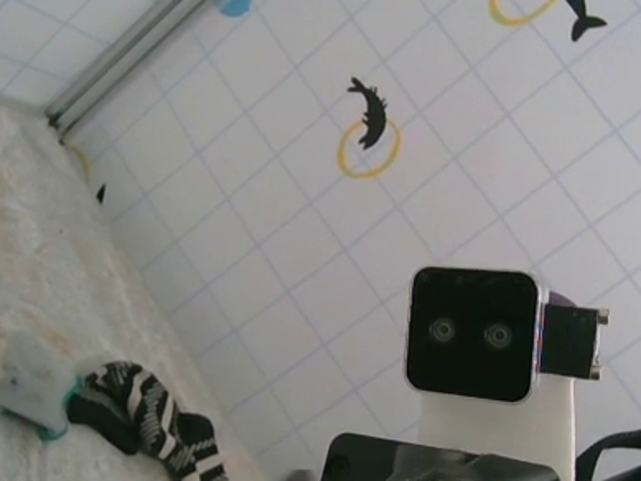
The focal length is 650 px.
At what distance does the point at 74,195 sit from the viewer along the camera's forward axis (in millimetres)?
762

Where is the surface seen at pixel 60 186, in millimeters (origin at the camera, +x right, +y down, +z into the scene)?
(-291, -59, 750)

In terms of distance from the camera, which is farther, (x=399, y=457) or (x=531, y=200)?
(x=531, y=200)

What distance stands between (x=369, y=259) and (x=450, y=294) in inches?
21.66

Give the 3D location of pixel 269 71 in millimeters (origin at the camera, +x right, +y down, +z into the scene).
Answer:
(-61, -206, 810)

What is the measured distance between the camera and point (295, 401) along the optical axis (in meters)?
0.776

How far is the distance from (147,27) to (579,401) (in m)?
0.681

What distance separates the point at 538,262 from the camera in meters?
0.692

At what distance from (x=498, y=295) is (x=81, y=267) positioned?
56.6 cm

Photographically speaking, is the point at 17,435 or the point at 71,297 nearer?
the point at 17,435

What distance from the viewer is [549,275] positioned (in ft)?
2.257

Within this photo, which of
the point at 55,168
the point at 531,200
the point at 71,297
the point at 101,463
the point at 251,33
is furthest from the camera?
the point at 251,33

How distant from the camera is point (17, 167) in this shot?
0.706m

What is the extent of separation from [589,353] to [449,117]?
1.868 feet

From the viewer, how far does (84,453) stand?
0.517 metres

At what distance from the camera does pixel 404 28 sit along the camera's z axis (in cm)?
75.6

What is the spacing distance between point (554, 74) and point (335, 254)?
317 millimetres

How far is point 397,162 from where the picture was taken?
29.55 inches

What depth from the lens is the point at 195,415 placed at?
2.076 ft

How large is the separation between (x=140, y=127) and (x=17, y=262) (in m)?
0.313

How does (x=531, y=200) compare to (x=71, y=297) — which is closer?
(x=71, y=297)

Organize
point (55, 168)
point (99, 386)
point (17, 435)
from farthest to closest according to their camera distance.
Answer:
point (55, 168) → point (99, 386) → point (17, 435)

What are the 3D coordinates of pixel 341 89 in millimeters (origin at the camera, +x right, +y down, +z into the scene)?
(26, -178, 778)
